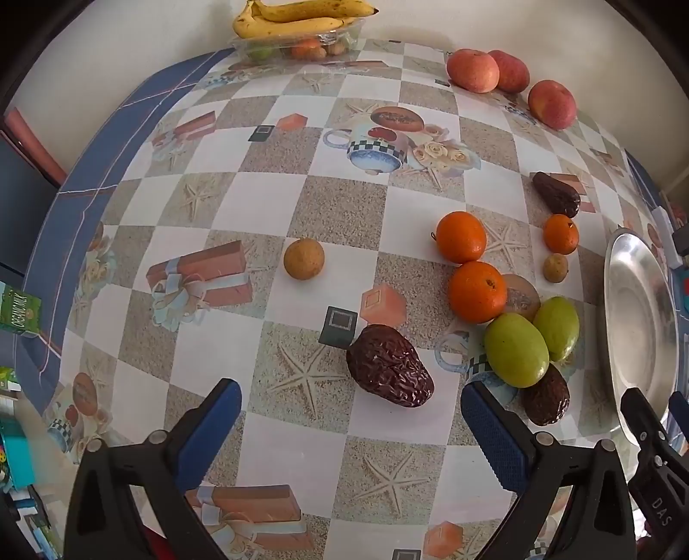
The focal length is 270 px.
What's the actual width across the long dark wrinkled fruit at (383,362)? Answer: approximately 3 cm
